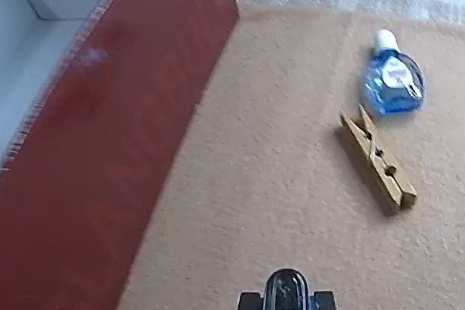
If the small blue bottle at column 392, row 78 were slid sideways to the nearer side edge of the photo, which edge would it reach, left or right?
right
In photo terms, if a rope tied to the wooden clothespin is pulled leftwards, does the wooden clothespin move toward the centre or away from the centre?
toward the centre
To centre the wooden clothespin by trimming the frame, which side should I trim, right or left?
left
